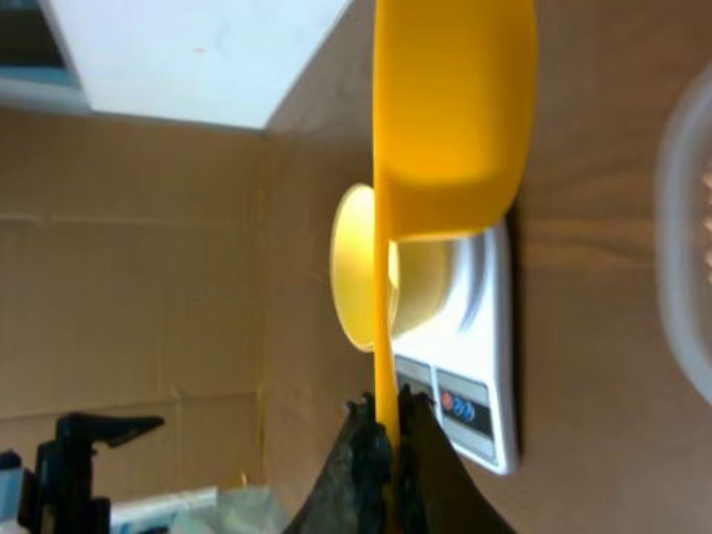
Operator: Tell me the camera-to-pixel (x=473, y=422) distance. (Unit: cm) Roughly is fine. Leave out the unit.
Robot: 33
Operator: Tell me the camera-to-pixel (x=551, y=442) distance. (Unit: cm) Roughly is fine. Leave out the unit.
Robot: 29
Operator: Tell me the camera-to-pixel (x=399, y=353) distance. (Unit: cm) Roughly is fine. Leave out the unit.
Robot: 43
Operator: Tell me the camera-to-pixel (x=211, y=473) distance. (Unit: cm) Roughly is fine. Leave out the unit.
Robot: 107
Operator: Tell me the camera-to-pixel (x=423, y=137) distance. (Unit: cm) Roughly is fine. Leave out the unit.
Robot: 10
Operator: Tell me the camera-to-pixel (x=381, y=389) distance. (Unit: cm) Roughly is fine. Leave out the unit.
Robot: 9
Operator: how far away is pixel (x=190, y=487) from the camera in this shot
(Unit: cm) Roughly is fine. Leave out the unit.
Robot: 105
